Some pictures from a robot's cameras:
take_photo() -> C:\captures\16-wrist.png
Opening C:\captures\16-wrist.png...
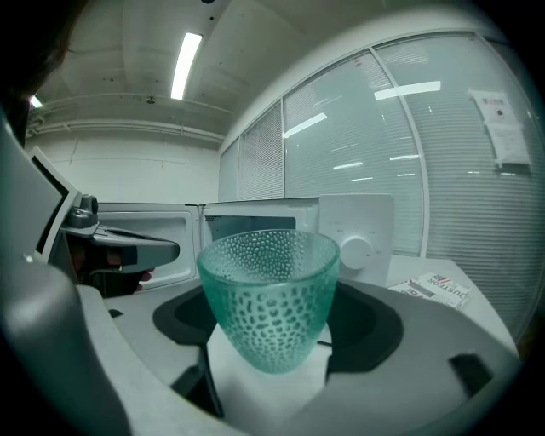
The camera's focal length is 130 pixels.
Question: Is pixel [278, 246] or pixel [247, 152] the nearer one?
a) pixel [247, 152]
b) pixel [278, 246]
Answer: b

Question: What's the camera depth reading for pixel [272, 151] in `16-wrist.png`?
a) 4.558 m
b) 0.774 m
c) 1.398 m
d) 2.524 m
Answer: c

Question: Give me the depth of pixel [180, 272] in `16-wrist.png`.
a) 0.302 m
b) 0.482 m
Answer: a

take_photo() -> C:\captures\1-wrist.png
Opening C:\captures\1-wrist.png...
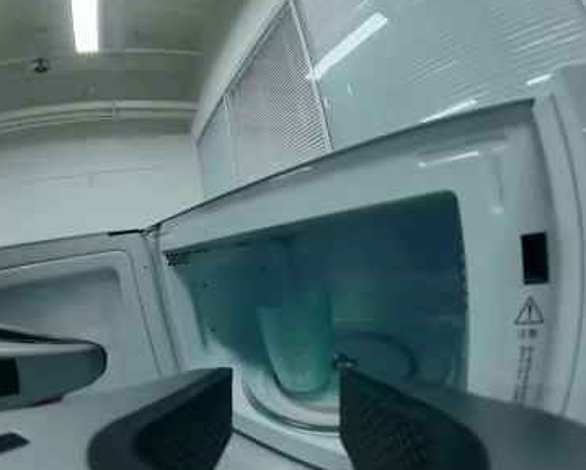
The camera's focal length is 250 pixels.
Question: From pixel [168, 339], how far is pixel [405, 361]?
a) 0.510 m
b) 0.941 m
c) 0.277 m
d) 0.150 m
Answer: c

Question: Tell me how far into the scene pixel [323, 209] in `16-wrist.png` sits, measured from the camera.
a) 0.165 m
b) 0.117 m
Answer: a

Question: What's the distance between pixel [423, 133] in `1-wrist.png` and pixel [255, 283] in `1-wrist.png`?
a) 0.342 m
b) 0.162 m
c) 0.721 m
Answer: a

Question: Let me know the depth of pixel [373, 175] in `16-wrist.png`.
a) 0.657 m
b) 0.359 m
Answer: a

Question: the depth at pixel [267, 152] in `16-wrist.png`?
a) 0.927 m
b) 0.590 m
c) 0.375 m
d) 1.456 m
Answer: d

